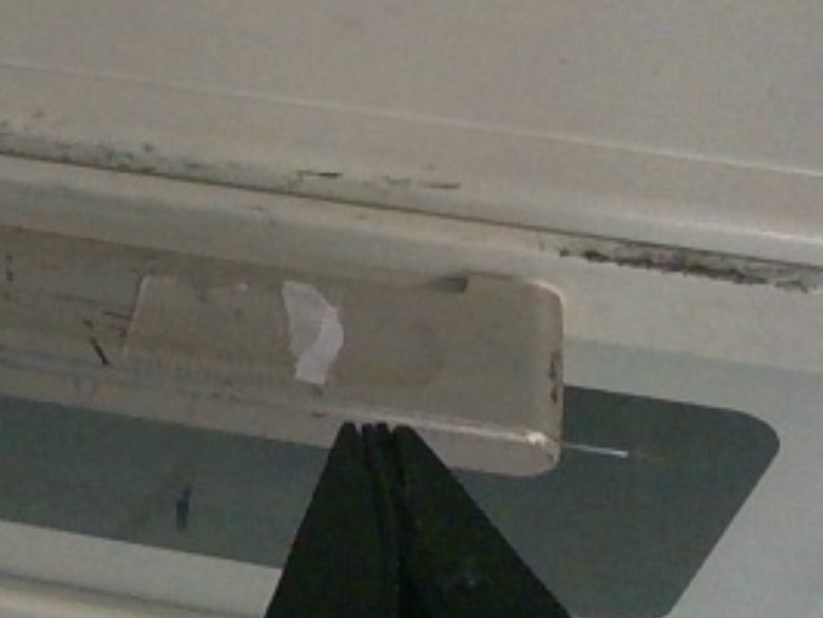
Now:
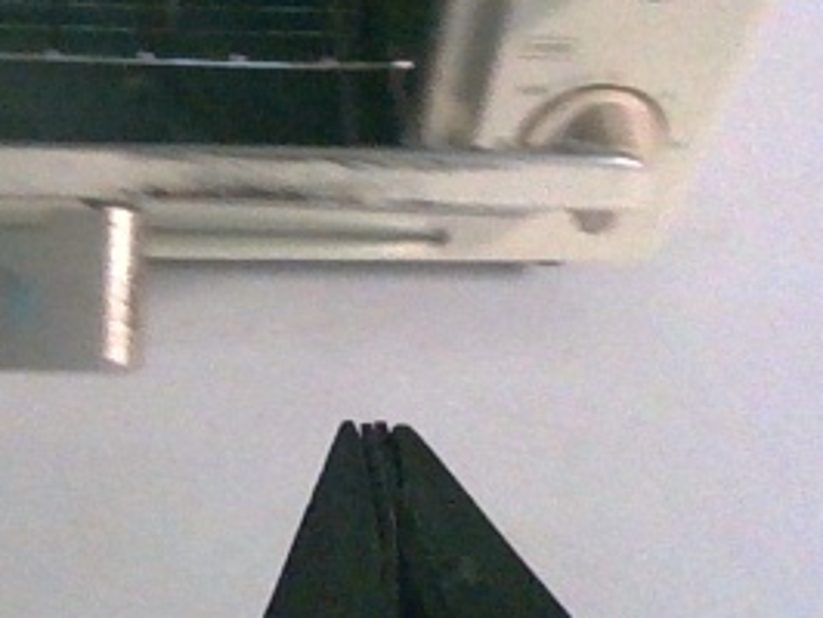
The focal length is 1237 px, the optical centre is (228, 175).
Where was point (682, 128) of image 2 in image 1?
out of view
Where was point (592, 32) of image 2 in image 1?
out of view
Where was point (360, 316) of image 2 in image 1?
out of view
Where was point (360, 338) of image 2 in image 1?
out of view
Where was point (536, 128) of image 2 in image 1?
out of view
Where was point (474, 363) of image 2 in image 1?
out of view
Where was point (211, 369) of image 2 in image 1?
out of view
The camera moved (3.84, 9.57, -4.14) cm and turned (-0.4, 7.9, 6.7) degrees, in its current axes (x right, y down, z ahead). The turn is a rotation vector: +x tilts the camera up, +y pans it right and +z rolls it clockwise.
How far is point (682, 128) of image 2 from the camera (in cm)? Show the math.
Match in image 1: out of view, so can't triangulate
Depth ~ 31.2 cm
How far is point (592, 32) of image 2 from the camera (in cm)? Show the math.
Match in image 1: out of view, so can't triangulate
Depth ~ 28.7 cm
